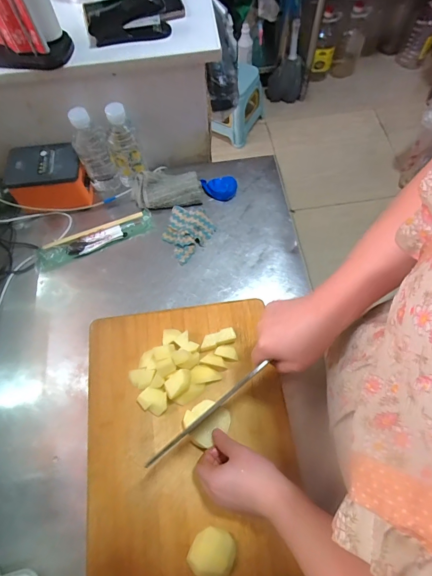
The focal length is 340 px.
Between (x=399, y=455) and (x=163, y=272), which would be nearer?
(x=399, y=455)

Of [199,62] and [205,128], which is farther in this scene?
[205,128]

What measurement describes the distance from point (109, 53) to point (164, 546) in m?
0.71

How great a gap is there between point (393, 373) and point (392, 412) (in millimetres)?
31

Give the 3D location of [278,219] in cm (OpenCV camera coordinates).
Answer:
(11.9, -13.1, 65.6)

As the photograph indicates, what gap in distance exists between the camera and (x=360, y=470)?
23.6 centimetres

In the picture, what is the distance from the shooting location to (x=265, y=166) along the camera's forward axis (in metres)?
0.70

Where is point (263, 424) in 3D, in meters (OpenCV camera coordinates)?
(0.070, 0.203, 0.502)

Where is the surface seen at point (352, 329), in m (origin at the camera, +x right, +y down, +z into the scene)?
(0.165, 0.051, 0.411)

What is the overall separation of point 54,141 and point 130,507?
2.079ft

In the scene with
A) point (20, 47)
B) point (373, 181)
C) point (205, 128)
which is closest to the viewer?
point (20, 47)

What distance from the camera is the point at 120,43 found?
0.53 metres

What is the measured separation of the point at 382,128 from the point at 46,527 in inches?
80.36

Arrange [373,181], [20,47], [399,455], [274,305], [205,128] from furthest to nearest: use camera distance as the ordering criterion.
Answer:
[373,181]
[205,128]
[20,47]
[274,305]
[399,455]

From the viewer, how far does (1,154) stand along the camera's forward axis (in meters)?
0.65

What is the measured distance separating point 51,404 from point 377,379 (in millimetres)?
475

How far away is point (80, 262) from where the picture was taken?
2.022ft

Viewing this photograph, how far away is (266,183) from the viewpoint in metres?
0.69

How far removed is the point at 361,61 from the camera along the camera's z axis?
1.93 meters

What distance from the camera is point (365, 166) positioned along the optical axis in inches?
66.43

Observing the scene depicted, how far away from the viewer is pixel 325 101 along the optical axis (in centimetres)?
187.5

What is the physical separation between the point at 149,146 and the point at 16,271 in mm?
350

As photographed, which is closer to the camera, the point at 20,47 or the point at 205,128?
the point at 20,47
